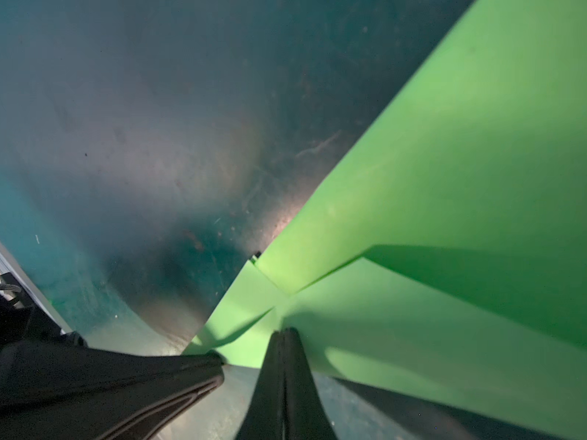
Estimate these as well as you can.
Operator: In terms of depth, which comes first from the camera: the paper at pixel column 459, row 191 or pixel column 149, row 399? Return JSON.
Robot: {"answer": "paper at pixel column 459, row 191"}
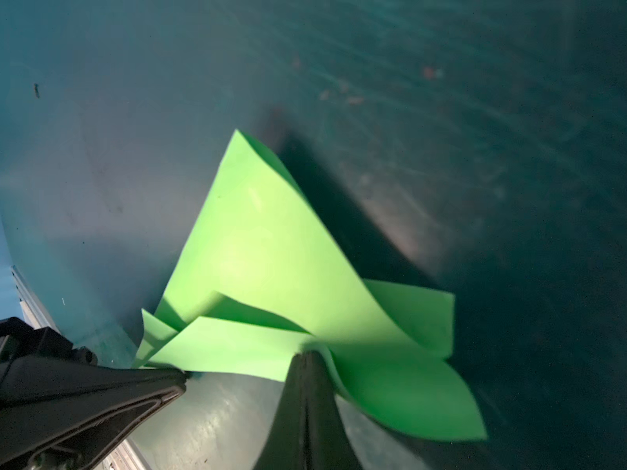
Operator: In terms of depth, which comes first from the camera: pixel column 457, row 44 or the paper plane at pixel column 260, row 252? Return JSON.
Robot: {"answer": "pixel column 457, row 44"}
